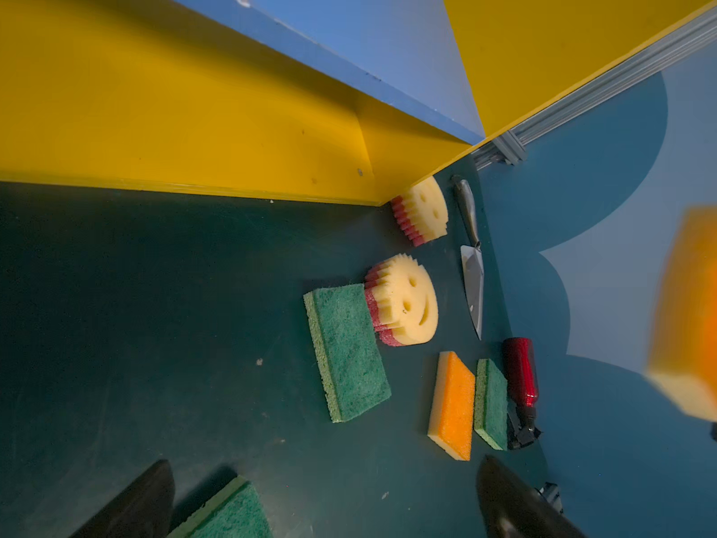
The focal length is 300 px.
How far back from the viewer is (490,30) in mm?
325

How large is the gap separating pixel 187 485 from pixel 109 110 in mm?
236

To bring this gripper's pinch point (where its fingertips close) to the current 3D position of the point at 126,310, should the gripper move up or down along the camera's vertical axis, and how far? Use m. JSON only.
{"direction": "up", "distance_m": 0.035}

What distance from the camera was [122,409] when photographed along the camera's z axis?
158 mm

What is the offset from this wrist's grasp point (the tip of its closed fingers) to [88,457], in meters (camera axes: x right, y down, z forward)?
(-0.138, 0.036, 0.053)

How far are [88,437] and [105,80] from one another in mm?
214

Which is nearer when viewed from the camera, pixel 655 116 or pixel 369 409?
pixel 369 409

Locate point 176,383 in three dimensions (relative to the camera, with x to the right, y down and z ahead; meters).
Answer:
(-0.122, 0.072, 0.184)

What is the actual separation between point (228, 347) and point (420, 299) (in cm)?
22.8

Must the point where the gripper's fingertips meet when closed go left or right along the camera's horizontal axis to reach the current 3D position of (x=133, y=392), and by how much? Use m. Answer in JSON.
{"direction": "left", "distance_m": 0.127}

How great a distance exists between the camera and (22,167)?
6.00 inches

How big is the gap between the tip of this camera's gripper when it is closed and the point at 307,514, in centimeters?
18.9

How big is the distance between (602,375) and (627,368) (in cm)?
3.9

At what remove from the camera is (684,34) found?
2.072ft

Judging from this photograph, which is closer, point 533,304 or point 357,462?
point 357,462

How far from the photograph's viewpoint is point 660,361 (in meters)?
0.597

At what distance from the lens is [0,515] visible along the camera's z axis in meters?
0.112

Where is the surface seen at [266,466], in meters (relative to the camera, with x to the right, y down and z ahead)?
(-0.070, 0.141, 0.211)

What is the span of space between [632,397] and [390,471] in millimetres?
568

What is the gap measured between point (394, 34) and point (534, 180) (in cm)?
64.5

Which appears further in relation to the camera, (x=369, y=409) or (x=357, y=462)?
(x=369, y=409)

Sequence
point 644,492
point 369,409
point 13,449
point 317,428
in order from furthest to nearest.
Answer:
point 644,492
point 369,409
point 317,428
point 13,449

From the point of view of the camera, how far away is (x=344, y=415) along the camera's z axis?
0.839 feet

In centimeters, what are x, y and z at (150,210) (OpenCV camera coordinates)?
(-14.9, -3.9, 20.4)

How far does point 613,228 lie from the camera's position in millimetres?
661

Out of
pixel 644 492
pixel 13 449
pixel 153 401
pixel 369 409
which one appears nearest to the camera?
pixel 13 449

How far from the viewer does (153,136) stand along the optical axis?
0.693ft
